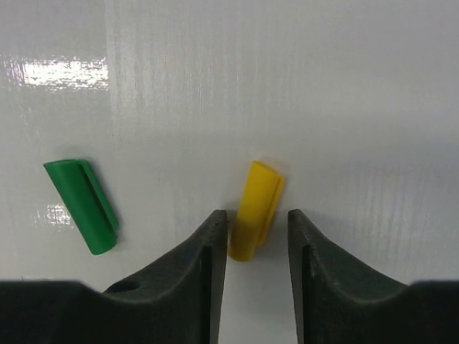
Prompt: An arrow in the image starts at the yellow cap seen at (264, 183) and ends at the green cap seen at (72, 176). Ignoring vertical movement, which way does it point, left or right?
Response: left

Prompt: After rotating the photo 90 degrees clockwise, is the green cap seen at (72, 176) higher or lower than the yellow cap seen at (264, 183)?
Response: higher

